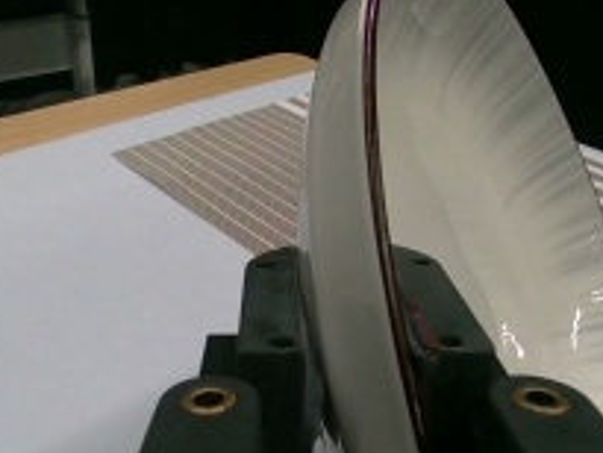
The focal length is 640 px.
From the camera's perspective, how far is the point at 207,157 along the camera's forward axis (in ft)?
1.413

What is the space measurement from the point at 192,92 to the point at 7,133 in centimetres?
16.7

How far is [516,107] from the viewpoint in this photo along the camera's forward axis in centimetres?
20.3

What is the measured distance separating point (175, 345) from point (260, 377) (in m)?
0.211

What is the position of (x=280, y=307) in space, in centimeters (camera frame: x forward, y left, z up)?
(9.1, 0.3, -1.2)

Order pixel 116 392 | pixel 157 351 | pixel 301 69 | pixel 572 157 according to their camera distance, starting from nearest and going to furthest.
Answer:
pixel 572 157 → pixel 116 392 → pixel 157 351 → pixel 301 69

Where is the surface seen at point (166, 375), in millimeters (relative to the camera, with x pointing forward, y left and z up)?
(264, 57, -63)

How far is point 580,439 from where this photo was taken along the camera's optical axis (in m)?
0.064

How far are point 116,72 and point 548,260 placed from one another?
1.988 metres

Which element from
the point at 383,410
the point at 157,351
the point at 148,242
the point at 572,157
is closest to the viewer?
the point at 383,410

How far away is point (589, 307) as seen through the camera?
0.213m

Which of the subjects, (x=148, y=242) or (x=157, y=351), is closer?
(x=157, y=351)

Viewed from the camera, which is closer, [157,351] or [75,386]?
[75,386]

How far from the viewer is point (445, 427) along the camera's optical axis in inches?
3.01

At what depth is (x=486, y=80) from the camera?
195mm

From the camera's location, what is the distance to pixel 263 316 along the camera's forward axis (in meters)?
0.088

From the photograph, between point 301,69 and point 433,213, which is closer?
point 433,213

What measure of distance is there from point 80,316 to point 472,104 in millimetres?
196

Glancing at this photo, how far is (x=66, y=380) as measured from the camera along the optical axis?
0.255m

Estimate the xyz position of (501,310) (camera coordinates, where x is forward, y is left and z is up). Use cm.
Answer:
(20.8, -6.4, -2.7)

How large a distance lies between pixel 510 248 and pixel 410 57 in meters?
0.073

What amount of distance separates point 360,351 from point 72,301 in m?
0.247

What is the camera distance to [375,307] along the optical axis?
7.9 centimetres
